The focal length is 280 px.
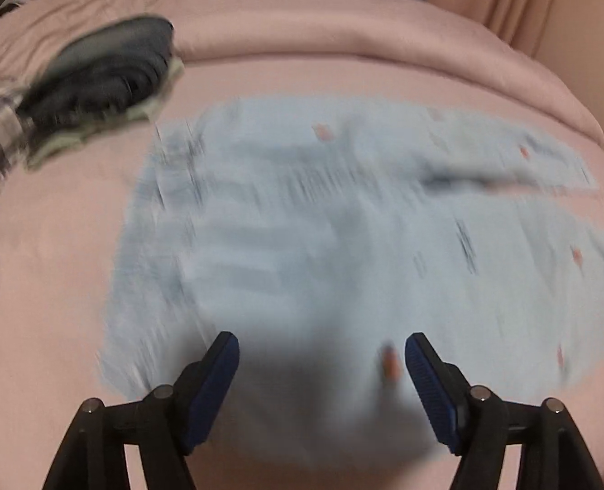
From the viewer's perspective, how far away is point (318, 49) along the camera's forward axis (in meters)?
0.365

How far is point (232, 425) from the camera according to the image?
10.8cm

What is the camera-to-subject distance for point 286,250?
0.151 m

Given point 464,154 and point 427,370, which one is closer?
point 427,370

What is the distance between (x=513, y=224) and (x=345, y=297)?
0.509ft

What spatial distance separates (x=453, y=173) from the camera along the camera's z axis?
0.195m

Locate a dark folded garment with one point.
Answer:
[103,83]

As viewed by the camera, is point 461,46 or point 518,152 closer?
point 518,152

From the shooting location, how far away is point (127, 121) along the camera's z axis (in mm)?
241

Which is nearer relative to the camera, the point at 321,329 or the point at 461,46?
the point at 321,329

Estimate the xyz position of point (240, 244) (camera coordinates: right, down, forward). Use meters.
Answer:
(-0.034, -0.001, 0.151)

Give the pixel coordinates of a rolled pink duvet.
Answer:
(370, 28)

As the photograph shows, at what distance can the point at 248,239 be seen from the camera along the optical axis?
153 mm

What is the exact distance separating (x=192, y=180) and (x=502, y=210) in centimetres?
23.4

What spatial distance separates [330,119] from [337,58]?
22.8 cm

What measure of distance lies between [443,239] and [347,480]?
149 mm

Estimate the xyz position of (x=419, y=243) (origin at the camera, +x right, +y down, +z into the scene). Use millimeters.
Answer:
(70, -2, 156)

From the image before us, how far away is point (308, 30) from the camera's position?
13.42 inches

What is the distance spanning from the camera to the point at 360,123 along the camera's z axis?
0.216 meters
